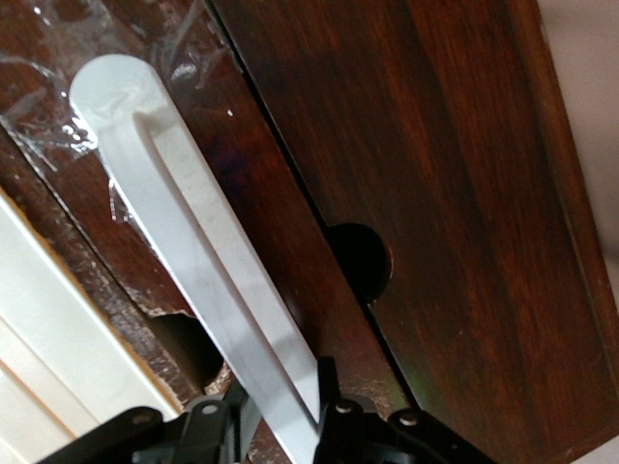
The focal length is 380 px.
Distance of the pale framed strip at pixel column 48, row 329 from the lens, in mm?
The distance between the lens and the pale framed strip at pixel column 48, row 329 is 146 mm.
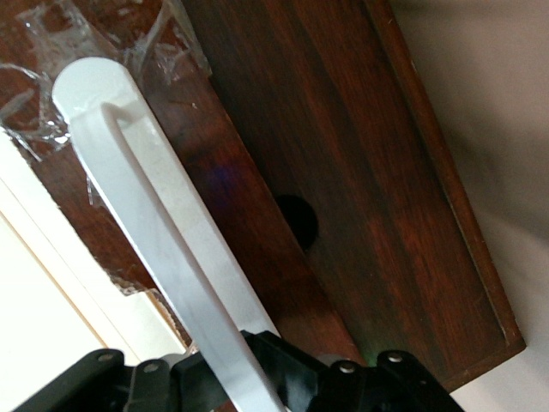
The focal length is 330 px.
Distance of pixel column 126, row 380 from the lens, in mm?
The distance between the lens and pixel column 126, row 380 is 109 mm.
